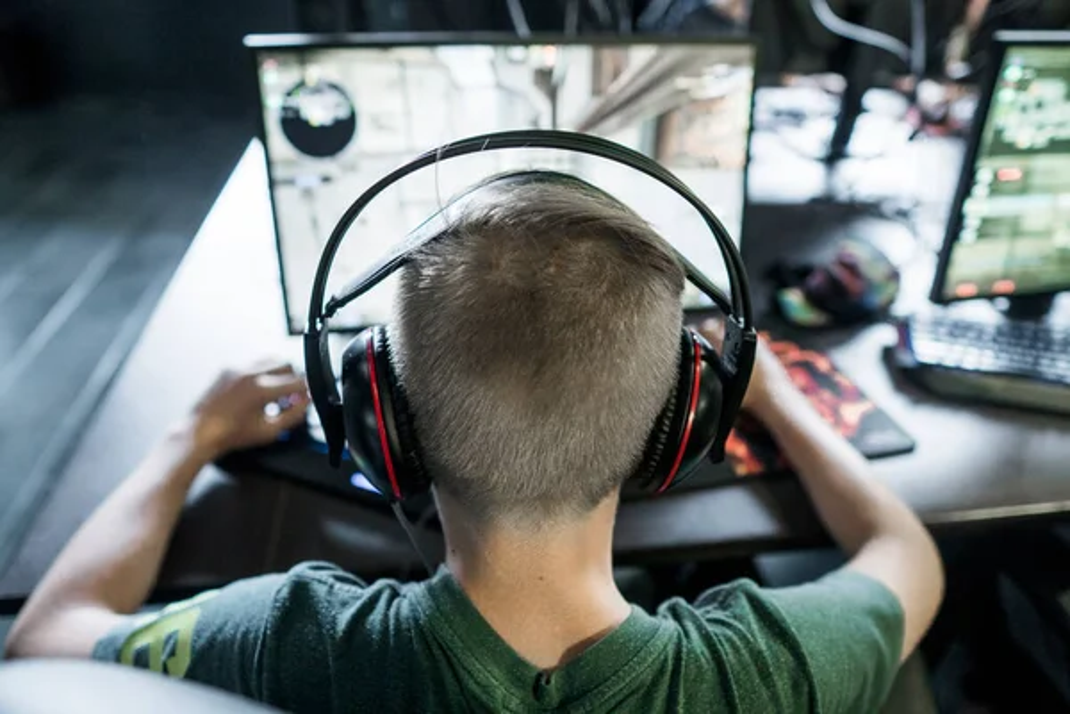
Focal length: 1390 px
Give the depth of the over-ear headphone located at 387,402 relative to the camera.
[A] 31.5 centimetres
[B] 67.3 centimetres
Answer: B
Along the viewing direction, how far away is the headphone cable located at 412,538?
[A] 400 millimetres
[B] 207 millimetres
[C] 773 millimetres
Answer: C
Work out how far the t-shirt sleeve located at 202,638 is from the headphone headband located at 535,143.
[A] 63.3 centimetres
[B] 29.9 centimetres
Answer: B
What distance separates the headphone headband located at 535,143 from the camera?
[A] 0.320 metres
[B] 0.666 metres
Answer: B
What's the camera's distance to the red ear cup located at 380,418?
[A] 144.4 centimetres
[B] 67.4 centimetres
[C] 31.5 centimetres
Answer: B
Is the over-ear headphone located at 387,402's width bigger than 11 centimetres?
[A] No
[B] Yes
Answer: B
